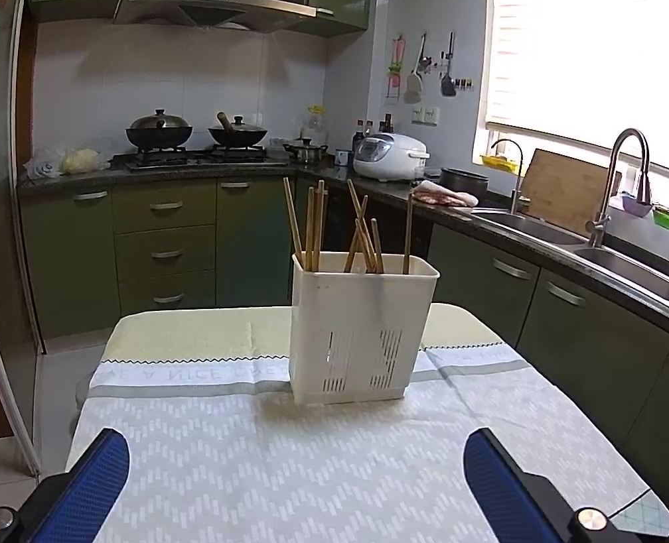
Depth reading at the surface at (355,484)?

12.9 inches

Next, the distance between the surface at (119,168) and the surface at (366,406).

65.1 inches

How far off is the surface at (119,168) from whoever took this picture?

63.3 inches

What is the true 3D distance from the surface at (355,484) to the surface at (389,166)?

58.8 inches

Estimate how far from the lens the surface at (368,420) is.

16.3 inches

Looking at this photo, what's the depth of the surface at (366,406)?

17.2 inches

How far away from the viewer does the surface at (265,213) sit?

75.3 inches

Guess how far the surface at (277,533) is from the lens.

10.5 inches

